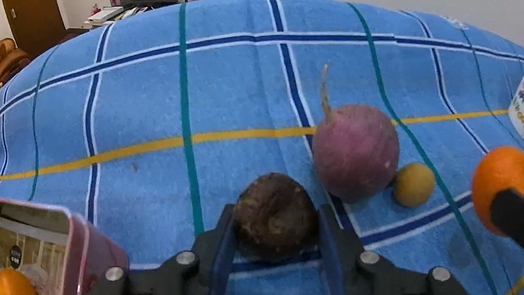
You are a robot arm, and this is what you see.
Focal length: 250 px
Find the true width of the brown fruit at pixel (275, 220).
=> 1.4 in.
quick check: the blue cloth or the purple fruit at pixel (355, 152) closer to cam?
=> The purple fruit.
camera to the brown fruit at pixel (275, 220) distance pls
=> 4.0 in.
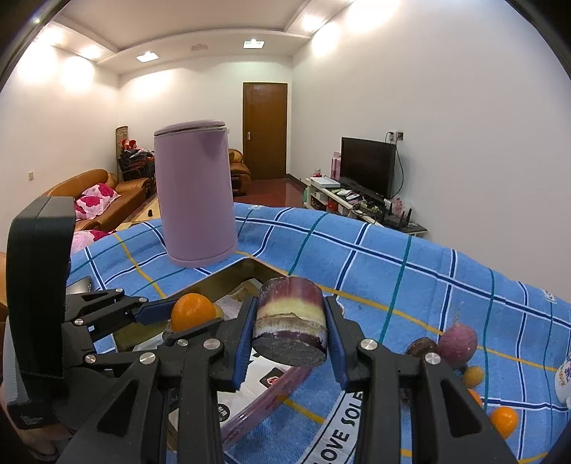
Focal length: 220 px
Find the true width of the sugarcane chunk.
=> 1.3 in.
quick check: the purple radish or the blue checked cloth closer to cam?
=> The purple radish.
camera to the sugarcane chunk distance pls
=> 3.6 in.
